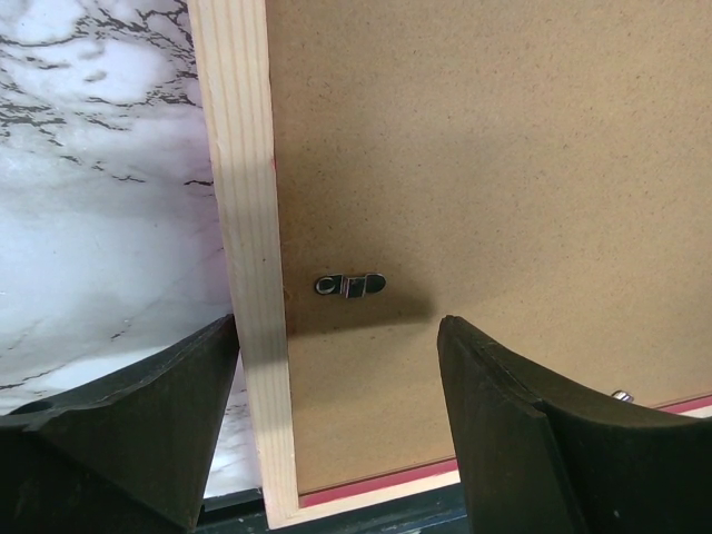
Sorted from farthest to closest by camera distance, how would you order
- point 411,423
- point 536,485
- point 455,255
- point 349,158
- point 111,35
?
point 411,423, point 455,255, point 349,158, point 111,35, point 536,485

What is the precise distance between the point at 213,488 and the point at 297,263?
13.7 centimetres

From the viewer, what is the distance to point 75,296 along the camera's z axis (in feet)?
0.423

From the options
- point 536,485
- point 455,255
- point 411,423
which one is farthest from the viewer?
point 411,423

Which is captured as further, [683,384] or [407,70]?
[683,384]

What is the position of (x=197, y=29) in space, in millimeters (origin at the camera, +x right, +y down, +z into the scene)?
(-34, -50, 90)

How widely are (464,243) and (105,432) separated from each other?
4.60 inches

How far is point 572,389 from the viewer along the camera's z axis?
8.3 cm

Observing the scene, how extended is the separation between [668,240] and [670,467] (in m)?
0.164

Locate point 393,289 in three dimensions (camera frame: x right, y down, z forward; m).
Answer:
(0.012, 0.006, 0.153)

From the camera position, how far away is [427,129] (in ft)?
0.408

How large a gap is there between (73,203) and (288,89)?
2.51 inches

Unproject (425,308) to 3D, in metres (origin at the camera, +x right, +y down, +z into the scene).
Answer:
(0.025, 0.013, 0.161)

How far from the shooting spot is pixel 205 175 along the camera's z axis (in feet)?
0.389

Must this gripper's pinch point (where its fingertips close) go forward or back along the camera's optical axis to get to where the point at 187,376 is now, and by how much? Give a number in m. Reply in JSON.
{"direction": "back", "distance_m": 0.045}

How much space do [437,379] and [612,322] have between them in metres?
0.085

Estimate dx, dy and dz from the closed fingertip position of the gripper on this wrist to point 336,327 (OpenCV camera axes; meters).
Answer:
(-0.002, 0.001, 0.006)

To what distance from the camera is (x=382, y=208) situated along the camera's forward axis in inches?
5.29

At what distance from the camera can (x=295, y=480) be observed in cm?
18.8

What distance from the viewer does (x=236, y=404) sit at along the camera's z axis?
0.577 feet

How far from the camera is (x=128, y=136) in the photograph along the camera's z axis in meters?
0.108

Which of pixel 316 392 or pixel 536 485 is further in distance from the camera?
pixel 316 392

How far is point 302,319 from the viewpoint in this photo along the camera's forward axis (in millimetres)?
149

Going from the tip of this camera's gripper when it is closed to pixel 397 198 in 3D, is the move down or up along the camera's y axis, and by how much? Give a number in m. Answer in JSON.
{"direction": "up", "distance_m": 0.041}

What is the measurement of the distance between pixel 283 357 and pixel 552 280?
107 millimetres

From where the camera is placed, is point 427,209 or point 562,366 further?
point 562,366

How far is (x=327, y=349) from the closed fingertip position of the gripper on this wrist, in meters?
0.015
